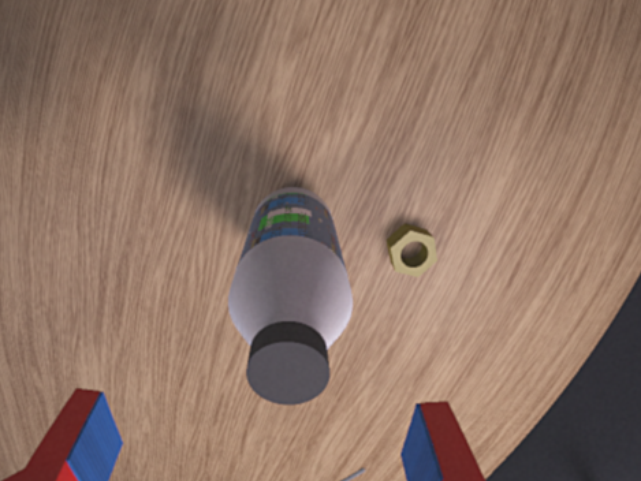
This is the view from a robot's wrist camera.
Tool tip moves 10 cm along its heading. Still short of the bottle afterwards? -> nope
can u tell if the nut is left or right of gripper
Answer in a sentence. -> To grasp the nut, the jaws have to slide right.
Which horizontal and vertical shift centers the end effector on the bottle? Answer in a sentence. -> Along its own axes, the gripper should go toward the bottle by 1.0 cm to the right and 1.5 cm up.
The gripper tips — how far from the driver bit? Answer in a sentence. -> The gap between the jaw tips and the driver bit is about 35.7 cm.
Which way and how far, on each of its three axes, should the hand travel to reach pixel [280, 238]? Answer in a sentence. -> The arm brings its fingertips to pixel [280, 238] by translating the gripper 0.5 cm to the right, 2.5 cm up and 8.9 cm forward.
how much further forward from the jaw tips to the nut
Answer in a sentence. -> Moving straight along its axis, the tool tip reaches the level of the nut after 17.9 cm.
